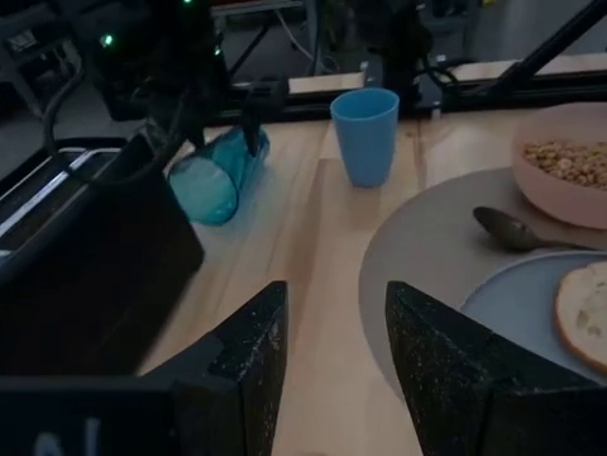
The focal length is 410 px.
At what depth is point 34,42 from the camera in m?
3.290

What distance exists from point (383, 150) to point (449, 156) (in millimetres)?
123

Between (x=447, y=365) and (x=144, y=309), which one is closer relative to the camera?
(x=447, y=365)

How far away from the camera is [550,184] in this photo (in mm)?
385

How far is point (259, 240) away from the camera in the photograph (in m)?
0.483

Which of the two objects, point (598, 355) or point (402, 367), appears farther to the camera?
point (598, 355)

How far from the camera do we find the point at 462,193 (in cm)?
48.3

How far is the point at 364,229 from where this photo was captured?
465mm

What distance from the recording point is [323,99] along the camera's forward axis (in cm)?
69.8

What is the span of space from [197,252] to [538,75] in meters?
0.581

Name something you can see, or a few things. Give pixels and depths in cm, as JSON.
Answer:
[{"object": "fallen teal tumbler", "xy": [219, 176], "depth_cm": 48.7}]

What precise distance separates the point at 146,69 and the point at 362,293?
0.301m

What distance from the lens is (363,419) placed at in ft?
1.007

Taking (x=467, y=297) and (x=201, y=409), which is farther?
(x=467, y=297)

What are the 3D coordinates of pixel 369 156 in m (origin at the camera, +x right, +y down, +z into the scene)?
(0.077, -0.083, 0.477)

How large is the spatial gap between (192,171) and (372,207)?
0.217 meters

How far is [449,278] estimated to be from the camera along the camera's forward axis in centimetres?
39.3

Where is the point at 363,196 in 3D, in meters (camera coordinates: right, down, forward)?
(0.075, -0.038, 0.510)
